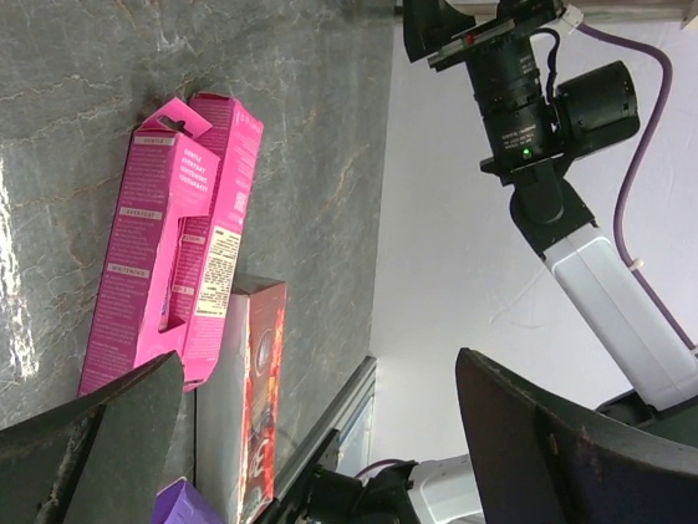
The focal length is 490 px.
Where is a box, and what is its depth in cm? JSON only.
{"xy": [237, 402], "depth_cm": 33.9}
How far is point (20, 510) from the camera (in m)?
0.070
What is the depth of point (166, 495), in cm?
26.1
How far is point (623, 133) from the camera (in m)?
0.407
